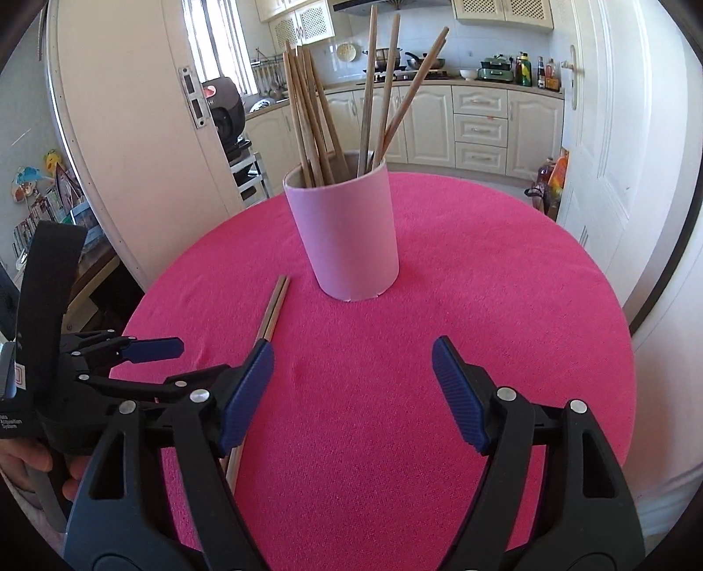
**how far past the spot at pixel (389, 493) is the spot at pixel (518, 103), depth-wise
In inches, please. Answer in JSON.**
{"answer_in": 46.6}

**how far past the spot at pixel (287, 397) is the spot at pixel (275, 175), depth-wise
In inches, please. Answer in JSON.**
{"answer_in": 70.9}

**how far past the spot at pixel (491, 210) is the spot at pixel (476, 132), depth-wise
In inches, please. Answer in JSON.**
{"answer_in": 52.1}

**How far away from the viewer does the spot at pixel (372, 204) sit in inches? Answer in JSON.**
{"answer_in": 7.1}

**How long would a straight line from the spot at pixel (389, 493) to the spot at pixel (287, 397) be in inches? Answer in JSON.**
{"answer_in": 3.8}

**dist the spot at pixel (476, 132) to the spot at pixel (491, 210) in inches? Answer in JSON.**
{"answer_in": 69.1}

